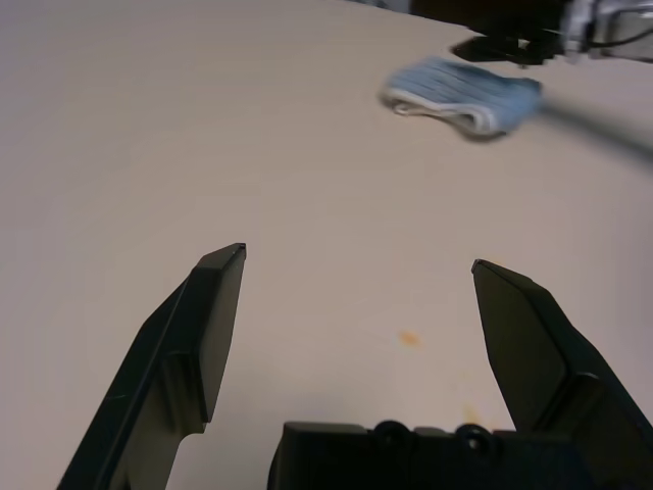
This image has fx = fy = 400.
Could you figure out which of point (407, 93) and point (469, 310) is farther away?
point (407, 93)
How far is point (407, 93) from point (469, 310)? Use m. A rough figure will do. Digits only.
0.29
